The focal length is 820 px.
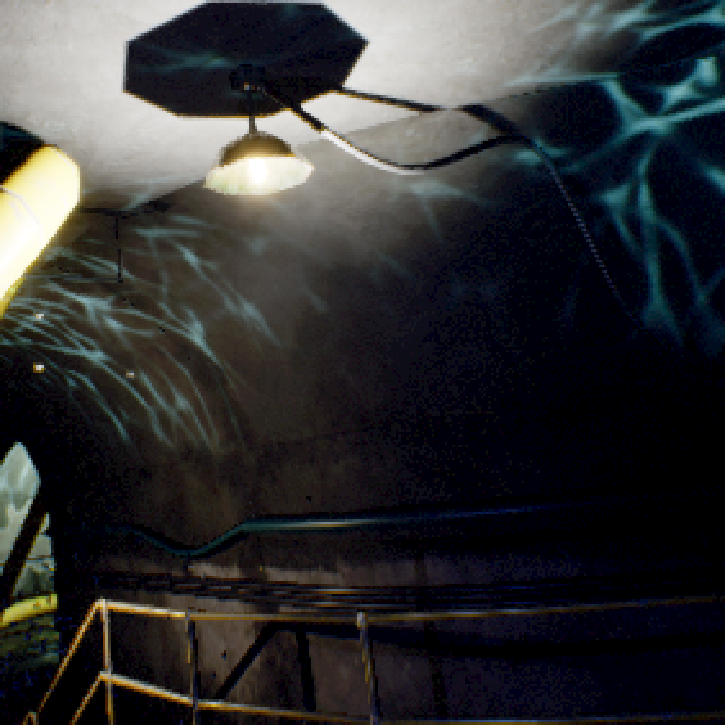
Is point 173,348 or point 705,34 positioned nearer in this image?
point 705,34

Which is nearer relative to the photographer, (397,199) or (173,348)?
(397,199)

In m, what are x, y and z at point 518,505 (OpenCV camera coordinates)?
(0.96, 0.88, 5.67)

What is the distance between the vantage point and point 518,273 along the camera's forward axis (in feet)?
17.7

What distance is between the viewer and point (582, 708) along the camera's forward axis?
5634 millimetres

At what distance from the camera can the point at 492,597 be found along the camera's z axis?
578 centimetres

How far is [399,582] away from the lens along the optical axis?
6082mm

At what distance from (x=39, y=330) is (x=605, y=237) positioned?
212 inches

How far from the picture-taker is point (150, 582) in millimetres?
8743

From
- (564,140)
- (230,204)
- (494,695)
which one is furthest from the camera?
(494,695)

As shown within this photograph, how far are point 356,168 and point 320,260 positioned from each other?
34.2 inches

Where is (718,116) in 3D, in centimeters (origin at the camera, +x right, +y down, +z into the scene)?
(195, -139, 473)

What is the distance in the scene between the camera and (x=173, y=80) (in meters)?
3.49

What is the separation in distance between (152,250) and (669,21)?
12.0 ft

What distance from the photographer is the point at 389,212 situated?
5.15 meters

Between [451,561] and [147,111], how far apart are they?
3.67 meters

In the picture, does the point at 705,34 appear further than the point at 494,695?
No

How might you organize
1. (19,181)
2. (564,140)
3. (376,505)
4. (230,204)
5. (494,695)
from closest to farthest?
(19,181), (564,140), (230,204), (494,695), (376,505)

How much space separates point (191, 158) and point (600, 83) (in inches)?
88.0

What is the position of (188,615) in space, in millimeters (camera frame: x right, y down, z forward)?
(-1116, 1556, 5297)

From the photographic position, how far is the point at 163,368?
7.40 meters

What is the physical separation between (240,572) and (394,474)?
2130 millimetres

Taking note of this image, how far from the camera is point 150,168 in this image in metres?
4.45
